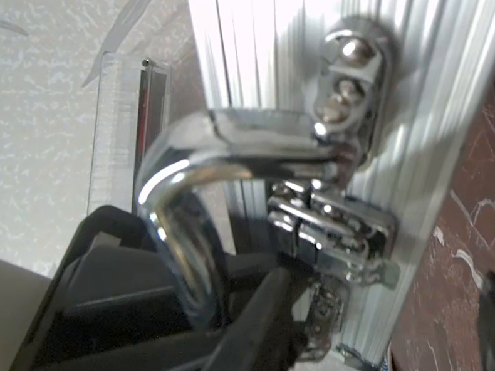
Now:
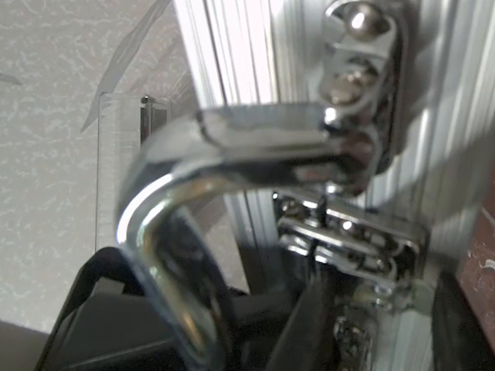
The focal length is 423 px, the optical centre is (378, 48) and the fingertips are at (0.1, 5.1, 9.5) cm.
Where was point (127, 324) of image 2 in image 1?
[126, 273]
